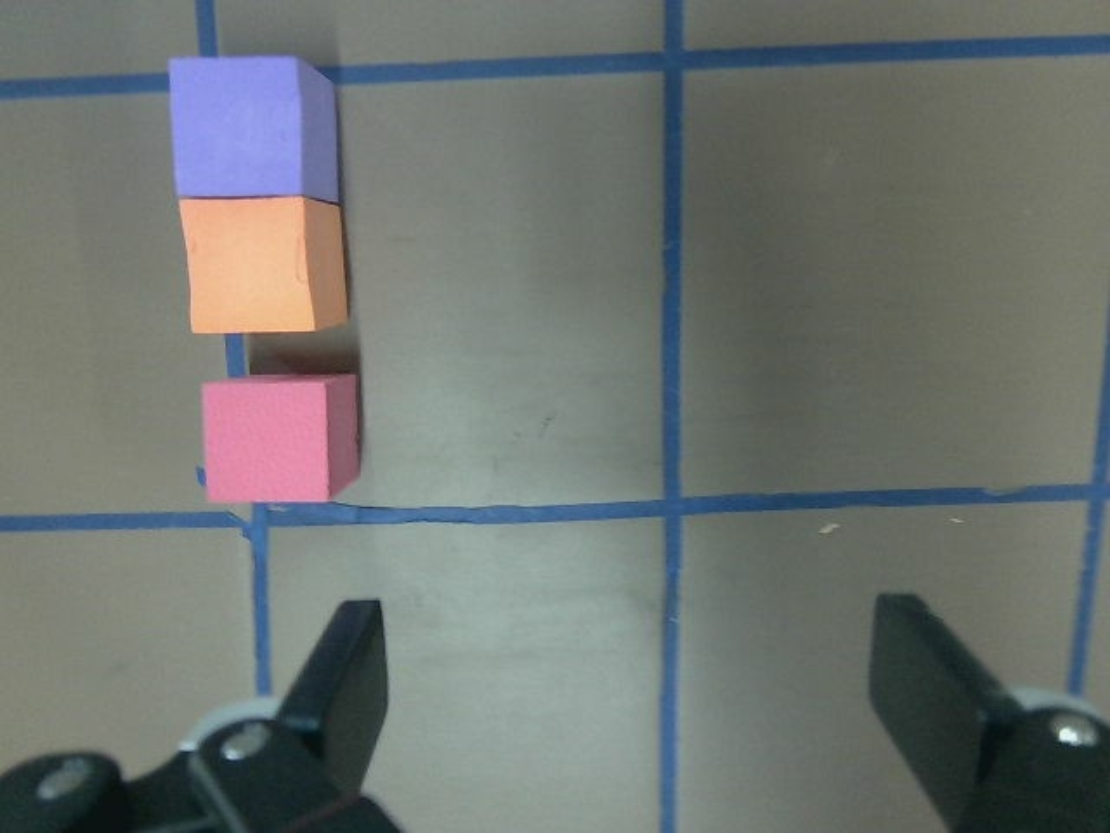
1. need width of the purple block located at [252, 117]
A rough figure will do. Use a full sentence.
A grasp on the purple block located at [252, 117] requires a jaw opening of about 7 cm.
